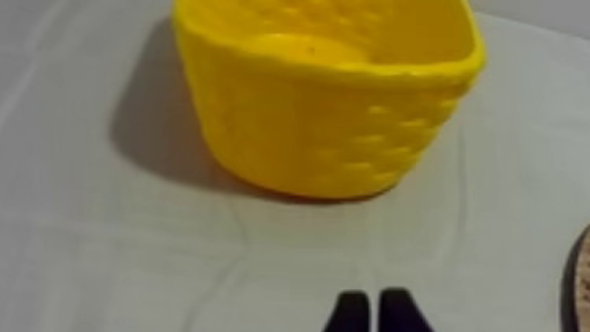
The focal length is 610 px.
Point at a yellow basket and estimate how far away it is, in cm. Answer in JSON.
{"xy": [329, 45], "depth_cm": 53.7}
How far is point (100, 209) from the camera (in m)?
0.364
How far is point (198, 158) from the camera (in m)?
0.418
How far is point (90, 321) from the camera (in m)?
0.304
